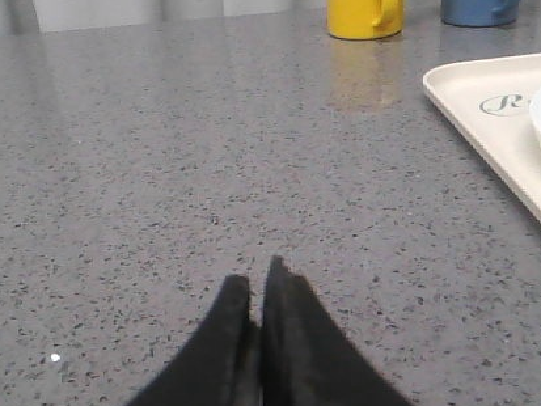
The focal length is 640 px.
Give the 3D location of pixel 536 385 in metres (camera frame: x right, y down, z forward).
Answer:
(0.080, 0.055, 0.198)

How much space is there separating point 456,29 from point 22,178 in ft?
1.296

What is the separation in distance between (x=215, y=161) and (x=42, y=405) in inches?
7.09

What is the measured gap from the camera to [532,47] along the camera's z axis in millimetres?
505

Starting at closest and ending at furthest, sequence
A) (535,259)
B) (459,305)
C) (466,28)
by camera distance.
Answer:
(459,305) < (535,259) < (466,28)

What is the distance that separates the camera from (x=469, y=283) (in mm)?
244

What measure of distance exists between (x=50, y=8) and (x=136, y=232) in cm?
46.4

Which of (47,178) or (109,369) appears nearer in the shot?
(109,369)

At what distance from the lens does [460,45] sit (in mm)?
527

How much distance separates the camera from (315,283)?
25.1 centimetres

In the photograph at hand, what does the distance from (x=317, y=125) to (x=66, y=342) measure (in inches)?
8.46

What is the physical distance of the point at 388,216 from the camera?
0.291 meters

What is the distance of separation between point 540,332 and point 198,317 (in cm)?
11.8

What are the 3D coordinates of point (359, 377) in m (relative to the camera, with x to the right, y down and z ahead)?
(0.011, 0.022, 0.083)

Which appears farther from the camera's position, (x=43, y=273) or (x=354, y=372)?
(x=43, y=273)

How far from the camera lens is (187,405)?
0.246 feet

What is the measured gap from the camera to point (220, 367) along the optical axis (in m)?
0.085

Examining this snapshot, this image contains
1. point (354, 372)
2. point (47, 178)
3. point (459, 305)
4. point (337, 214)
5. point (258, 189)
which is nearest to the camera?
point (354, 372)

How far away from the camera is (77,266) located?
27.5 cm

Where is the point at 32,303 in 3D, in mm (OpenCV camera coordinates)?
(-93, 39, 255)

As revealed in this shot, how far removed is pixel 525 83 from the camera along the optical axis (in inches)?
16.71

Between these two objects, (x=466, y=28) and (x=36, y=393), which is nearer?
(x=36, y=393)

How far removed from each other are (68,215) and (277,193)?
103 millimetres
